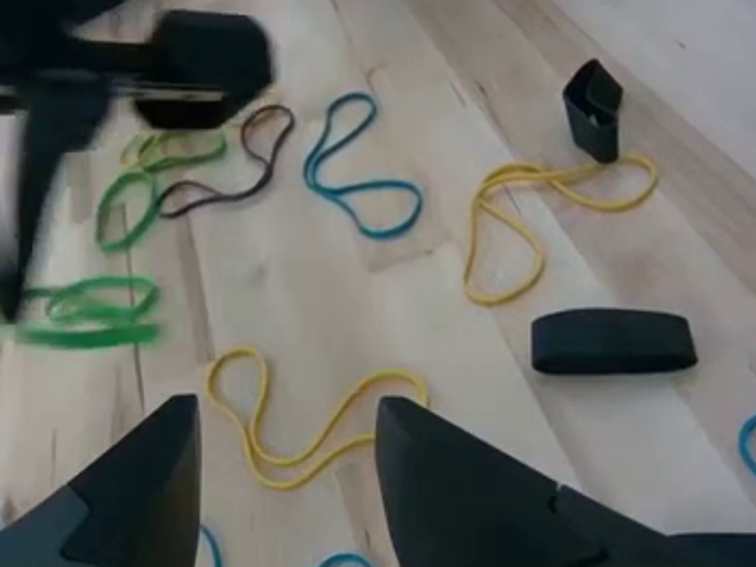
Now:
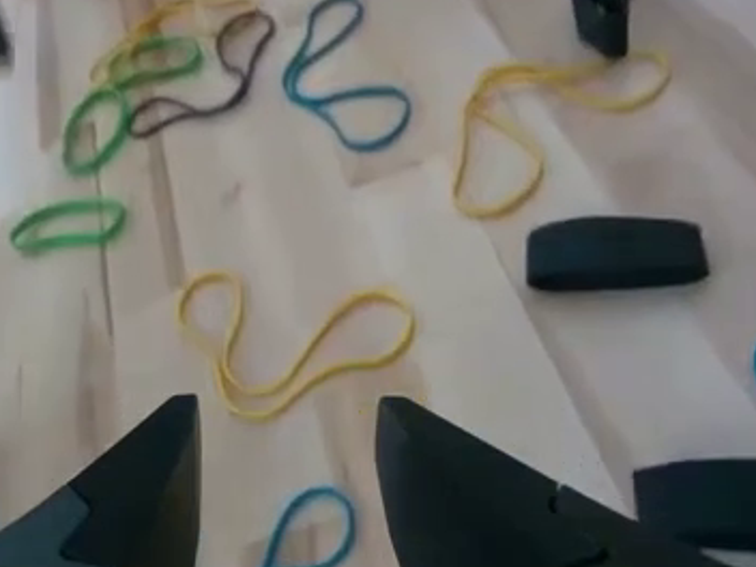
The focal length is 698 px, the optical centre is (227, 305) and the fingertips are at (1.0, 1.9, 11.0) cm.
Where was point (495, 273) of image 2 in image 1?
[503, 357]
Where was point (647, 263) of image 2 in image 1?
[641, 351]
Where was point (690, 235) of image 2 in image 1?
[679, 326]
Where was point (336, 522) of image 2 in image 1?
out of view
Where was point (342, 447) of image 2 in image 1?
[364, 517]
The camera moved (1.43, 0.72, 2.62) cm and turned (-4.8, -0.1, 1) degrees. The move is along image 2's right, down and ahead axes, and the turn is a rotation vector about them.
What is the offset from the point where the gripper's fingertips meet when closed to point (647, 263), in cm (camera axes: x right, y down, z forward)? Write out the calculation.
Same point in image 1: (641, 351)
Lens distortion: small, but the point shifts too little to triangulate reliably
Depth ≈ 23.2 cm
Right of the camera = (x - centre x) * depth / focal length = (647 - 227) * 23.2 / 698 = 14.0 cm
Down from the camera = (y - centre y) * depth / focal length = (263 - 305) * 23.2 / 698 = -1.4 cm
Offset = (right, down, depth) - fingertips = (14.0, -1.4, 23.2) - (1.0, 1.9, 11.0) = (13.0, -3.3, 12.2) cm
Between the fingers? no
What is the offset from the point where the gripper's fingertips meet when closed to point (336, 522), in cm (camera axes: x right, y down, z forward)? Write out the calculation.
Same point in image 1: out of view, so can't triangulate
Depth ≈ 24.9 cm
Right of the camera = (x - centre x) * depth / focal length = (336 - 227) * 24.9 / 698 = 3.9 cm
Down from the camera = (y - centre y) * depth / focal length = (522 - 305) * 24.9 / 698 = 7.7 cm
Offset = (right, down, depth) - fingertips = (3.9, 7.7, 24.9) - (1.0, 1.9, 11.0) = (2.9, 5.8, 13.9) cm
Between the fingers? no
